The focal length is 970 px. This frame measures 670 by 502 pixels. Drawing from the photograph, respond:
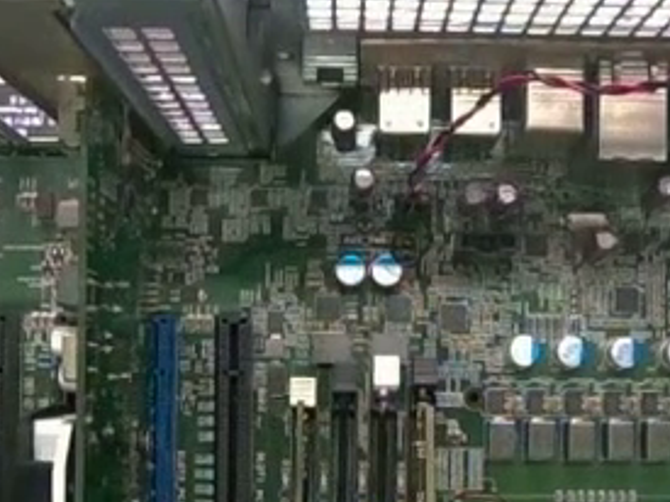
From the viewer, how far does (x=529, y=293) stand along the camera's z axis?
256 mm

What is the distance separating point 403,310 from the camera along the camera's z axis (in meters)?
0.26

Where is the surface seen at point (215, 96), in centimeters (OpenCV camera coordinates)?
(-2.5, -3.2, 20.7)

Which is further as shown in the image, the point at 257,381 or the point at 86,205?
the point at 257,381

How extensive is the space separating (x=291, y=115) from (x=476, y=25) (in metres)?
0.06

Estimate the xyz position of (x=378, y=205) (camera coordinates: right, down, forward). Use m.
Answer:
(0.012, -0.012, 0.259)

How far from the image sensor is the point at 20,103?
0.22 meters

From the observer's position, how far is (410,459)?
24.9cm

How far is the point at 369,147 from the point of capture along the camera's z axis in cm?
26.0

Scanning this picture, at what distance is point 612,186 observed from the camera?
0.849 ft

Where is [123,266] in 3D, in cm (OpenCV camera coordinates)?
(-4.5, 0.4, 21.0)

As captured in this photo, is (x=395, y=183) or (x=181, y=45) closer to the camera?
(x=181, y=45)

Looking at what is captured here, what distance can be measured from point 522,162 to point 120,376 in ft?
0.40

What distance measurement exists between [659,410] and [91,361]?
5.83 inches

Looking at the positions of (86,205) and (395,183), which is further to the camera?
(395,183)

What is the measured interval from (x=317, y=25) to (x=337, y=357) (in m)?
0.08

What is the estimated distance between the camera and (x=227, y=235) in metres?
0.26

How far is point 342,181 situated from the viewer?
0.26 meters

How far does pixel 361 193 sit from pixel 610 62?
0.230 ft

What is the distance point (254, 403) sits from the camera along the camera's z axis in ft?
0.83

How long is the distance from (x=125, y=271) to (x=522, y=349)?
10.2 cm
